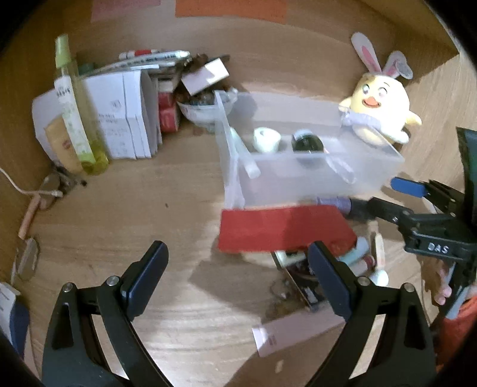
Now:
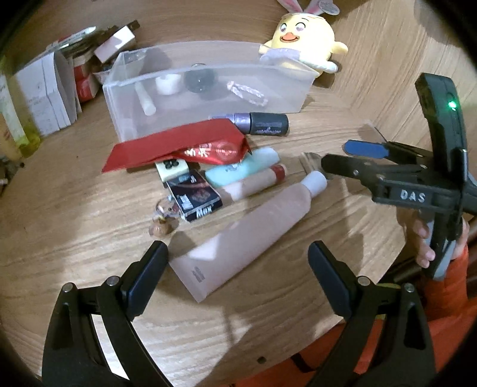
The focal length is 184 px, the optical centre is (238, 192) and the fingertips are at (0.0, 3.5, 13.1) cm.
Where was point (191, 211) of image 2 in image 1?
[316, 305]
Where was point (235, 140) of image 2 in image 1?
[348, 238]
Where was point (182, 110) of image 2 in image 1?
[284, 179]
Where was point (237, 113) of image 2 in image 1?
[338, 197]
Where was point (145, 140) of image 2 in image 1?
[259, 216]
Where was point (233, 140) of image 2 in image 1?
[346, 238]
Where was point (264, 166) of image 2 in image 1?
[359, 257]
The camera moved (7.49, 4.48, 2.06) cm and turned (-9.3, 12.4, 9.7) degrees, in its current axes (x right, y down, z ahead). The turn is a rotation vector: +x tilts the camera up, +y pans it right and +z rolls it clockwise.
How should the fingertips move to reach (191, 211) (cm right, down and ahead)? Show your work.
Match in image 1: (316, 305)
Lens distortion: too large to triangulate
Depth by eye ~ 11.4 cm
Right of the camera = (x - centre x) * depth / focal length = (191 - 238) * 11.4 / 184 = -2.9 cm
Down from the camera = (y - centre y) * depth / focal length = (211 - 192) * 11.4 / 184 = 1.2 cm
Offset = (right, down, depth) - fingertips = (-2.9, 1.2, 11.4) - (0.0, 3.5, 13.1) = (-2.9, -2.3, -1.7) cm
If I closed now, would that point be between the fingertips? no
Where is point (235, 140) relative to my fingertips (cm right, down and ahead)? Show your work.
Match in image 1: (348, 238)
Lens distortion: too large to triangulate
Depth by eye ~ 14.3 cm
Right of the camera = (x - centre x) * depth / focal length = (235 - 238) * 14.3 / 184 = -0.2 cm
Down from the camera = (y - centre y) * depth / focal length = (140 - 192) * 14.3 / 184 = -4.0 cm
Offset = (right, down, depth) - fingertips = (-0.2, -4.0, 14.3) - (0.0, 3.5, 13.1) = (-0.2, -7.5, 1.2) cm
If I closed now, would that point be between the fingertips? no
